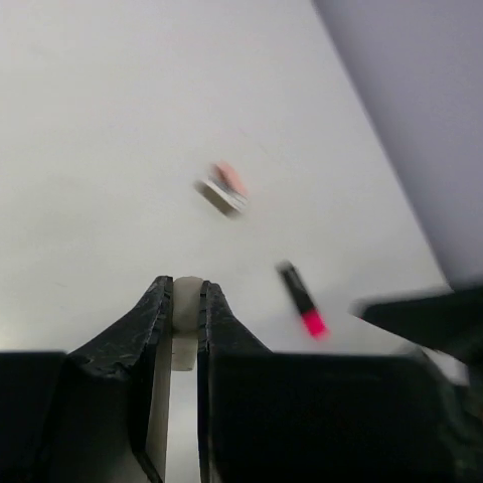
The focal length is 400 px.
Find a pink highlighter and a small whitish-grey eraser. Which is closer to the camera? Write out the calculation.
Pink highlighter: pixel (301, 300), depth ≈ 52.7 cm
Small whitish-grey eraser: pixel (186, 302), depth ≈ 13.8 cm
Depths: 13.8 < 52.7
Answer: small whitish-grey eraser
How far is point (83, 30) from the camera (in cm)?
50.1
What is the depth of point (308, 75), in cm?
67.1
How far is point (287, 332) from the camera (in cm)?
51.9
